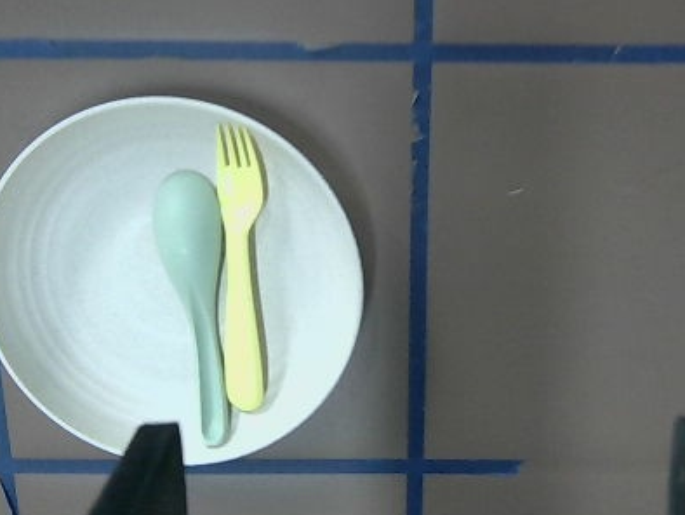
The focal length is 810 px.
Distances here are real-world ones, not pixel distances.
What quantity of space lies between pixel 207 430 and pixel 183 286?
81mm

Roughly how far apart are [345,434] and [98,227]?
18.0 cm

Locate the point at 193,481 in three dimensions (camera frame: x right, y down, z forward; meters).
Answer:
(-0.087, 0.131, 0.483)

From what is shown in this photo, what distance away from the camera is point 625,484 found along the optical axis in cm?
47.5

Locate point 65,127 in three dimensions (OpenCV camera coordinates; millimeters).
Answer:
(-138, -64, 408)

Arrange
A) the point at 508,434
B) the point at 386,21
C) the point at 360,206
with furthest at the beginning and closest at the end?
the point at 508,434 → the point at 360,206 → the point at 386,21

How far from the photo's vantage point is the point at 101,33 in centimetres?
41.2

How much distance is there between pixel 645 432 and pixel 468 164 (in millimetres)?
190

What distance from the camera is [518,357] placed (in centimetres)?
45.5

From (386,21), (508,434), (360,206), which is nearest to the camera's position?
(386,21)

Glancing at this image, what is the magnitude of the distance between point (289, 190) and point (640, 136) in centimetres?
18.6

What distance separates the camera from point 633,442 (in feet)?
1.536

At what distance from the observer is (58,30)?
0.412 metres

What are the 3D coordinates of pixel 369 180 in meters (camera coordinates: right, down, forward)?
(0.014, -0.041, 0.431)

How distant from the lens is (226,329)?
43.8 centimetres

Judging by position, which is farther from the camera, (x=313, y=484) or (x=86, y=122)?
(x=313, y=484)

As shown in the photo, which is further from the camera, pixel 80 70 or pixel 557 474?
pixel 557 474

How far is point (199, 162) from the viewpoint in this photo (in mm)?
429

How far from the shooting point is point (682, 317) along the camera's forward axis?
44.7 cm

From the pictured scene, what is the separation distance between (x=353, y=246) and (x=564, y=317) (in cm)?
12.5

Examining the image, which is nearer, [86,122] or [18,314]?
[86,122]

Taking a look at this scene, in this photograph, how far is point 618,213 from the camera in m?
0.431

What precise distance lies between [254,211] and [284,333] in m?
0.072
